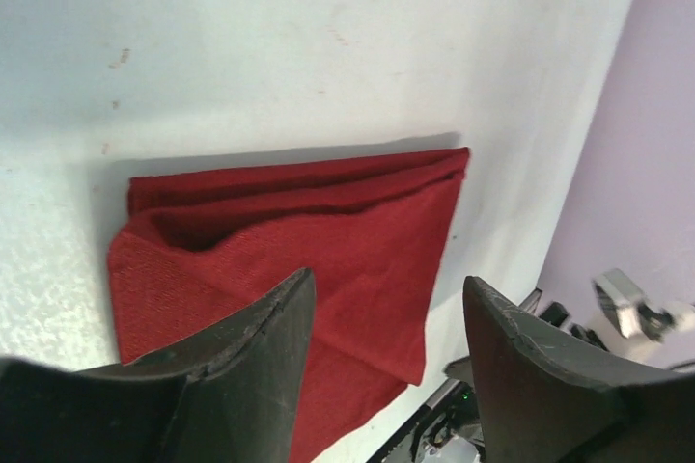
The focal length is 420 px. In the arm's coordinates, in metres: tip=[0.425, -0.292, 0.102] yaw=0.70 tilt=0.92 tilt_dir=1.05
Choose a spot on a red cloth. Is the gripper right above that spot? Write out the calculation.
Red cloth: pixel (347, 217)
Where the gripper would land: (257, 212)
Error right in the image ≈ 0.052 m
Error up in the image ≈ -0.027 m
Image right, in the arm's axes = (cos(yaw), sin(yaw)) = (cos(0.70), sin(0.70)) = (0.765, 0.644)
Image up, in the arm's axes = (-sin(yaw), cos(yaw)) = (-0.644, 0.765)
Move = error right * image right + error up * image up = 0.052 * (0.765, 0.644) + (-0.027) * (-0.644, 0.765) = (0.057, 0.013) m
New position = tip + move = (0.425, -0.292) + (0.057, 0.013) = (0.482, -0.279) m
Length of the move = sqrt(0.057^2 + 0.013^2) = 0.058 m
Lined up (within 0.02 m)? 0.058 >= 0.02, so no
